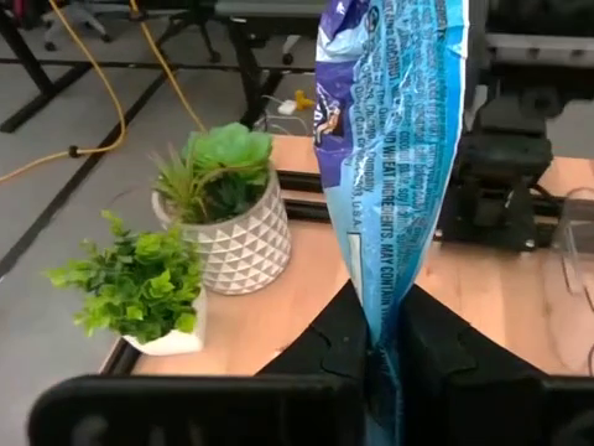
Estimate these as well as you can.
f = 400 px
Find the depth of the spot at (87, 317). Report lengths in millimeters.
349 millimeters

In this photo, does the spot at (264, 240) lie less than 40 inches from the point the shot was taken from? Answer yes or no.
yes

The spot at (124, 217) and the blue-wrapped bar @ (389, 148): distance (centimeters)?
197.8 centimeters

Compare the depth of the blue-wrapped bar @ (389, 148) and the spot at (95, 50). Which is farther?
the spot at (95, 50)

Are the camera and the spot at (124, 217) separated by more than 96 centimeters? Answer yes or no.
yes

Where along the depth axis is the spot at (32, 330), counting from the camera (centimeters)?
154.9 centimeters

